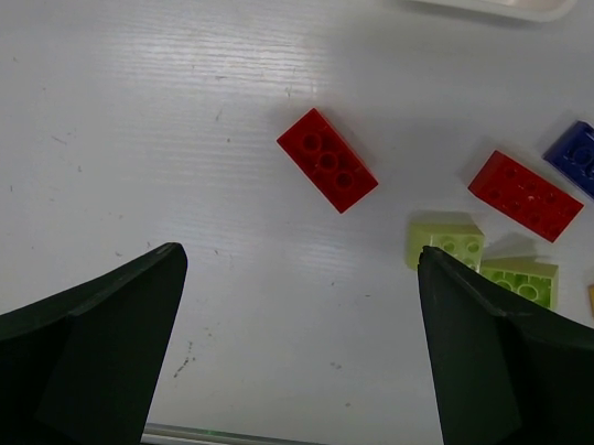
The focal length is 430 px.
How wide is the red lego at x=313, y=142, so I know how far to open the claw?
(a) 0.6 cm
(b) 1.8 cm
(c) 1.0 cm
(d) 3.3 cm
(d) 3.3 cm
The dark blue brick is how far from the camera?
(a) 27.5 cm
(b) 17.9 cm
(a) 27.5 cm
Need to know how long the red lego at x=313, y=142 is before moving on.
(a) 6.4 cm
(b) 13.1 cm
(a) 6.4 cm
